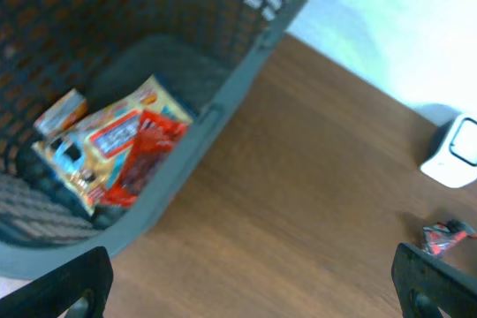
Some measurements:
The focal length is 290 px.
Q1. Work out how far the snack bag seen at column 86, row 153 is from the camera's viewpoint. Roughly is fine.
A1. 41 centimetres

Q2. Relative to the hand, does the snack bag seen at column 86, row 153 fall on the left or right?
A2. left

